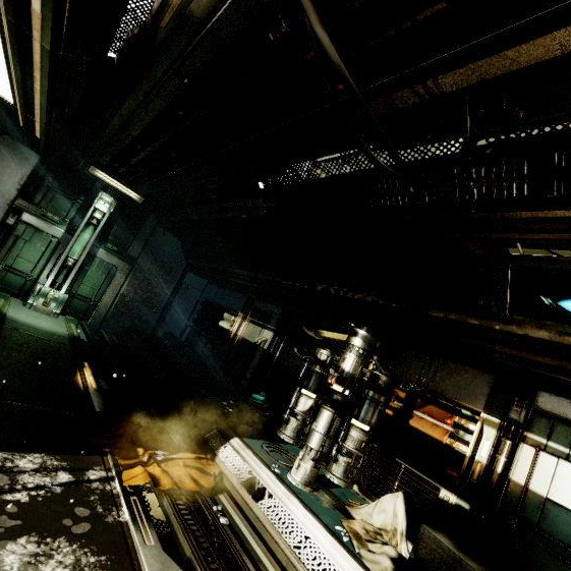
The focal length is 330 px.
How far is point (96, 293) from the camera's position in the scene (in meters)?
10.8

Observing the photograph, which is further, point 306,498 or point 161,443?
point 161,443

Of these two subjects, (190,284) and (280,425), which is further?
(190,284)

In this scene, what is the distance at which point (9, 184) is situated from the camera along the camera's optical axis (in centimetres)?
913

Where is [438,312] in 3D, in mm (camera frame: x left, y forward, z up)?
(-2123, 4563, -397)

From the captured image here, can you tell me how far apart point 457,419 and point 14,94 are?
920cm

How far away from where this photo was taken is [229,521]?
147 inches

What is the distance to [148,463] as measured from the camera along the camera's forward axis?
3.91m

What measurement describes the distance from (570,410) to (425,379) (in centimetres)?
184

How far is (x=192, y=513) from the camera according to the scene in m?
3.54

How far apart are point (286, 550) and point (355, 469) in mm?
1232

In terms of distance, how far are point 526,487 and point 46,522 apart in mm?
5220

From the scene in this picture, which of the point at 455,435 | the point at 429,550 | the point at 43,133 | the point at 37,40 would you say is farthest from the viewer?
the point at 43,133

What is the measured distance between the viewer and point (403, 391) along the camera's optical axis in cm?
570

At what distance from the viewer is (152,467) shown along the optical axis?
3.86m

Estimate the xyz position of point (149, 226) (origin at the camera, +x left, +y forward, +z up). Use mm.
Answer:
(4820, 11481, 2045)

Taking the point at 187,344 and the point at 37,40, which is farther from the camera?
the point at 187,344

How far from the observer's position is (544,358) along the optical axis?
3.69 m

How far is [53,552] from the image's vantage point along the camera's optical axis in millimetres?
2350

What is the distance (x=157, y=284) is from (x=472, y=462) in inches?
422

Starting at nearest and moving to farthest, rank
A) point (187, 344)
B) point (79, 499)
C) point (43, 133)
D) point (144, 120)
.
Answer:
point (79, 499) < point (144, 120) < point (43, 133) < point (187, 344)

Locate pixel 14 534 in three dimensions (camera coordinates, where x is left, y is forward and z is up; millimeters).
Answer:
(2025, 2341, -1867)

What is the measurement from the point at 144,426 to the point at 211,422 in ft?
4.12
